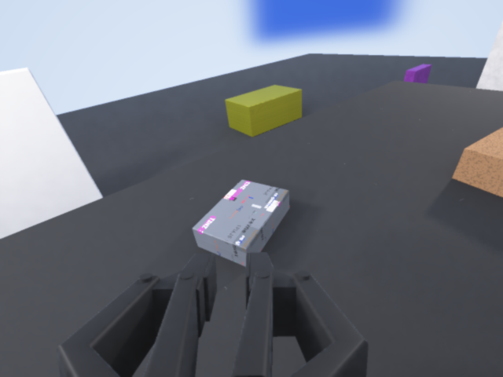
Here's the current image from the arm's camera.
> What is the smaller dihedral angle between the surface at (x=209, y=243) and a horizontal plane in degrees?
90
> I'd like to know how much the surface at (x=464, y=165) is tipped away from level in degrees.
90
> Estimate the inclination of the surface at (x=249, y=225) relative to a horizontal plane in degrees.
0
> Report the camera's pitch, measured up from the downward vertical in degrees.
55
